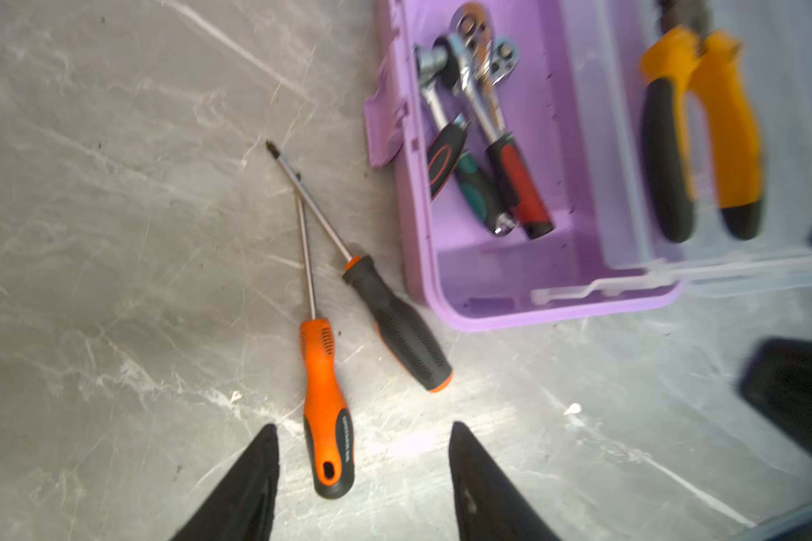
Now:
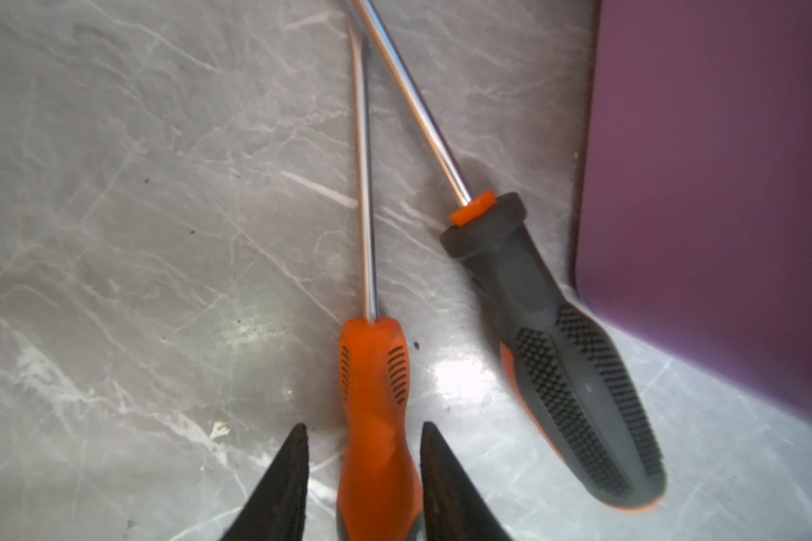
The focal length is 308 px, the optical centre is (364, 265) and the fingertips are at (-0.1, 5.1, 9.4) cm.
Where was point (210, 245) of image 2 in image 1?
[232, 293]
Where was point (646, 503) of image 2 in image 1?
[443, 382]
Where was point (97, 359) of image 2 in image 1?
[167, 362]
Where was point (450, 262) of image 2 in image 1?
[350, 288]
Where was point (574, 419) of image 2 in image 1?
[403, 346]
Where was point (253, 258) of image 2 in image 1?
[254, 297]
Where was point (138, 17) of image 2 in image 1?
[201, 195]
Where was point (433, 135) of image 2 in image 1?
[332, 233]
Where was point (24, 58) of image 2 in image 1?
[145, 216]
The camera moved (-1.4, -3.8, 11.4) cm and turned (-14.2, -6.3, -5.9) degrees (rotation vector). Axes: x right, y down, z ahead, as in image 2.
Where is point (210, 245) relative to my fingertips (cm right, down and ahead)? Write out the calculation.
Match in image 1: (232, 293)
Lens distortion: small
With the camera's turn undone = (232, 293) rotated by (14.2, 6.3, 5.9) degrees = (271, 205)
Shift in x = 271 - 210 = 61 px
Pixels from centre = 271 - 364 = -93 px
Depth = (focal length * move right - pixels from centre * move ahead) / shift = (308 * (-1.4) - (-93) * 11.4) / 61 = (-431.2 - (-1060.2)) / 61 = 629 / 61 = 10.3 cm
Right of the camera = (x - centre x) * depth / focal length = (210 - 364) * 10.3 / 308 = -5.2 cm
Down from the camera = (y - centre y) * depth / focal length = (245 - 265) * 10.3 / 308 = -0.7 cm
From the fingertips = (right, down, depth) - fingertips = (-5.2, -0.7, 10.3) - (-0.1, 5.1, 9.4) = (-5.1, -5.8, 0.9) cm
Between the fingers? no
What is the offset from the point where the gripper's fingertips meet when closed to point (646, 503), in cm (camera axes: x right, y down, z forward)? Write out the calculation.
Match in image 1: (443, 382)
Lens distortion: small
With the camera's turn undone = (443, 382) rotated by (14.2, 6.3, 5.9) degrees = (466, 312)
Shift in y = 312 - 503 = -191 px
Pixels from centre = 312 - 265 = 47 px
Depth = (focal length * move down - pixels from centre * move ahead) / shift = (308 * (-3.8) - 47 * 11.4) / (-191) = (-1170.4 - 535.8) / (-191) = -1706.2 / (-191) = 8.9 cm
Right of the camera ≈ 8.2 cm
Down from the camera ≈ 6.5 cm
From the fingertips = (right, down, depth) - fingertips = (8.2, 6.5, 8.9) - (-0.1, 5.1, 9.4) = (8.3, 1.4, -0.5) cm
Between the fingers? no
